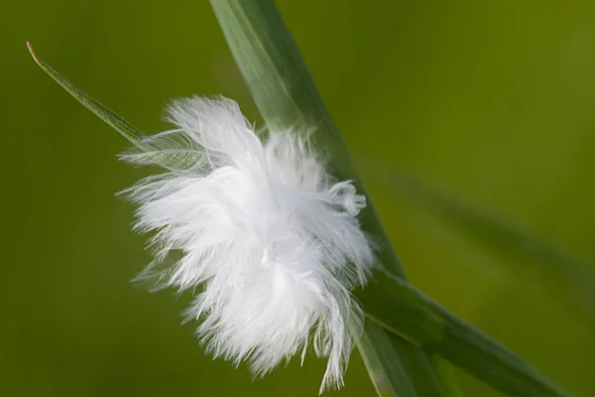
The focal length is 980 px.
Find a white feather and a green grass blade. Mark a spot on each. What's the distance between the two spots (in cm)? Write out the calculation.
White feather: pixel (255, 238), depth ≈ 12.2 cm
Green grass blade: pixel (92, 104), depth ≈ 11.2 cm
Difference across the image ≈ 2.4 cm
Depth difference = 12.2 − 11.2 = 1.0 cm
Distance = √(difference across the image² + depth difference²) = √(2.4² + 1.0²) = 2.6 cm
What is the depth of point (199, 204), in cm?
12.6
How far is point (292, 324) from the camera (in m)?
0.126
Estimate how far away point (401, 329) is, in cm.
12.1
